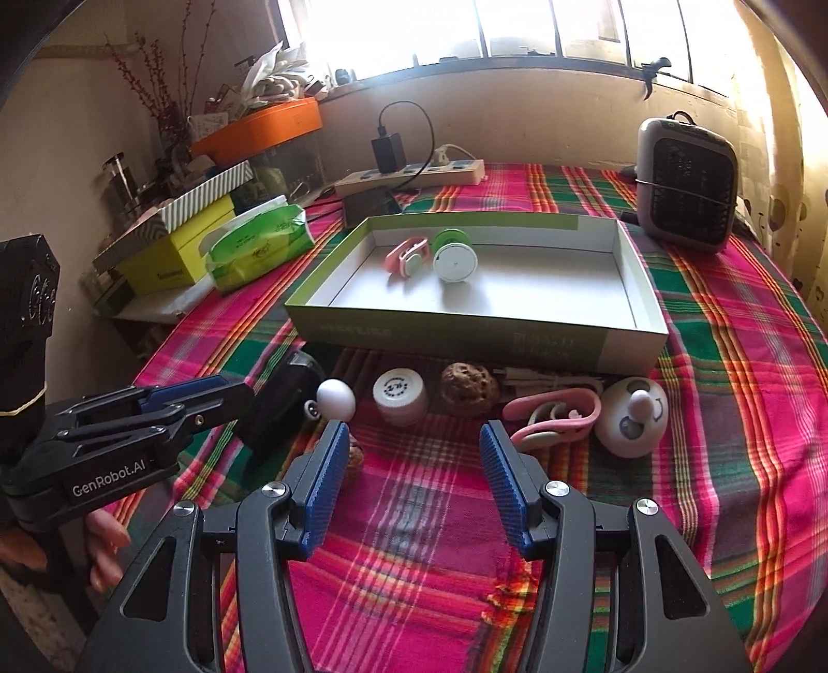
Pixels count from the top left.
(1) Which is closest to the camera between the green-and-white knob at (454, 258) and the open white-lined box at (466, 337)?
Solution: the open white-lined box
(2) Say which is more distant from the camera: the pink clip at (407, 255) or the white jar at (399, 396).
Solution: the pink clip
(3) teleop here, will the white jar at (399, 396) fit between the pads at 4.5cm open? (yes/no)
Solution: yes
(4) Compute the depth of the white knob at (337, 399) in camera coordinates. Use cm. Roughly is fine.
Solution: 16cm
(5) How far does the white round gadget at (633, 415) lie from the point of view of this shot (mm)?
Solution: 120mm
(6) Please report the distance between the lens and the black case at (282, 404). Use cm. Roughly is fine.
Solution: 17cm
